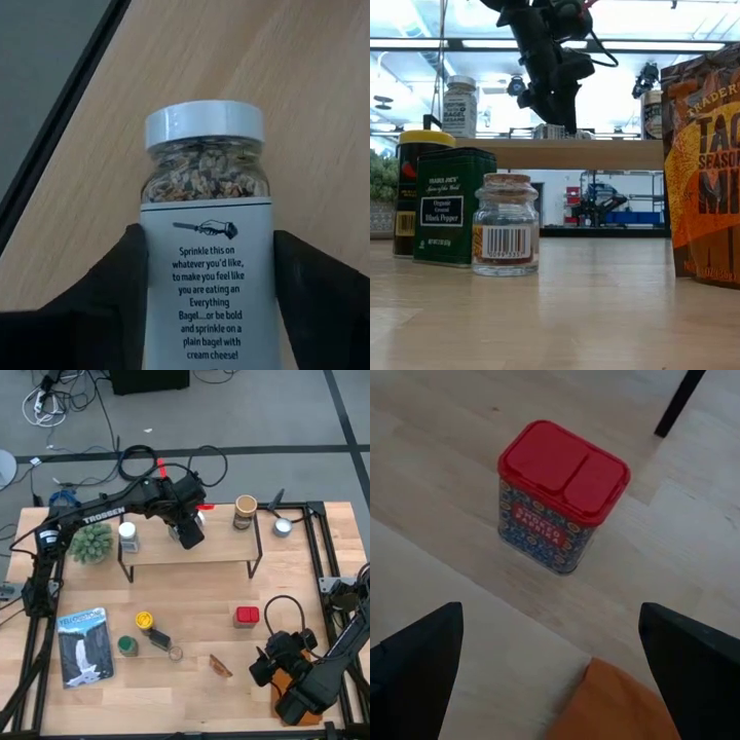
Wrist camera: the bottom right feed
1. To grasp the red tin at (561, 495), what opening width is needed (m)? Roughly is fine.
about 0.07 metres
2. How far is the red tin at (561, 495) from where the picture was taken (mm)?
about 179 millimetres
